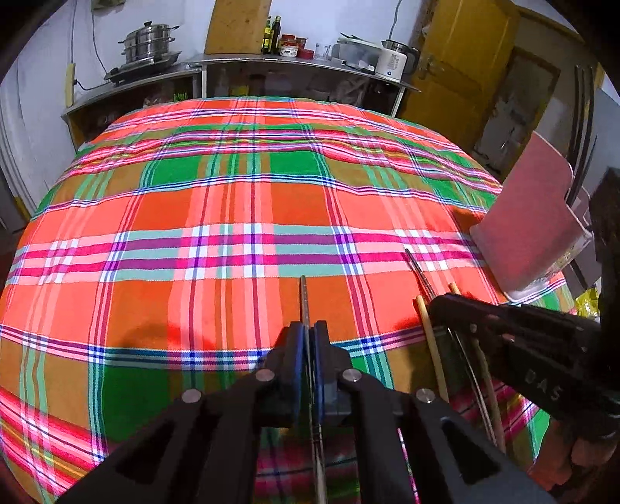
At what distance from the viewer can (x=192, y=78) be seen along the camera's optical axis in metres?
0.700

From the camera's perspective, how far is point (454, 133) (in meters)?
1.347

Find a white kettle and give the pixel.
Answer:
(391,62)

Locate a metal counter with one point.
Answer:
(258, 58)

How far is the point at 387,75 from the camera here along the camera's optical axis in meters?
0.863

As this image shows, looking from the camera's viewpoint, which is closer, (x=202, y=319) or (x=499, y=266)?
(x=202, y=319)

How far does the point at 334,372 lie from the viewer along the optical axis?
8.1 centimetres

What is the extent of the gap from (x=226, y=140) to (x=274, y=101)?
0.714ft

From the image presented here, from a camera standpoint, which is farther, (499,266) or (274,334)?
(499,266)

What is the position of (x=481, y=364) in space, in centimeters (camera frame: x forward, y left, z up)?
(12.7, -12.7, -7.1)

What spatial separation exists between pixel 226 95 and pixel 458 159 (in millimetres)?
1243

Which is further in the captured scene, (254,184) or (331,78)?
(331,78)

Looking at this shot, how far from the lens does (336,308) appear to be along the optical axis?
0.449ft

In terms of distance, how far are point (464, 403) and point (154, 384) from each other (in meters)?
0.182

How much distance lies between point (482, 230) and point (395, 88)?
4.202 ft

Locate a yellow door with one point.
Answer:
(461, 66)

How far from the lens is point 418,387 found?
116 millimetres

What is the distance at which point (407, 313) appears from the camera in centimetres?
14.3

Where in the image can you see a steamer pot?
(147, 43)

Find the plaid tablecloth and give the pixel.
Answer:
(232,209)

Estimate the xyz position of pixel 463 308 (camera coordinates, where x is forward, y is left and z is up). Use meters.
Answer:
(0.119, -0.094, -0.025)

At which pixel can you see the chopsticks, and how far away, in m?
(428, 333), 0.134 m

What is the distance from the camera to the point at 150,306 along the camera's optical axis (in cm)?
11.3
